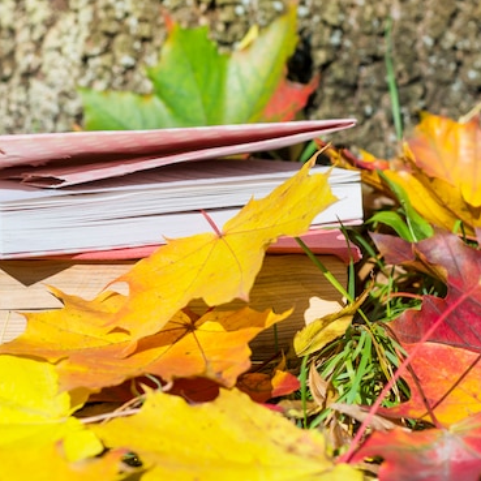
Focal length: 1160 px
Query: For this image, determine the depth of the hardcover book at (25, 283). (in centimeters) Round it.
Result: Approximately 47 cm.
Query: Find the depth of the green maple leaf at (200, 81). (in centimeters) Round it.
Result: 61 cm from the camera.
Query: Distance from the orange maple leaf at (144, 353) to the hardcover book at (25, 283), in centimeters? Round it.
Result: My estimate is 7 cm.
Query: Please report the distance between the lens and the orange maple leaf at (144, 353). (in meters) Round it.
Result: It's roughly 0.44 m from the lens.
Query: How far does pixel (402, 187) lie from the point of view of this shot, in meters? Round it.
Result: About 0.54 m.
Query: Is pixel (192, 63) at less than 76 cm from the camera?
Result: yes
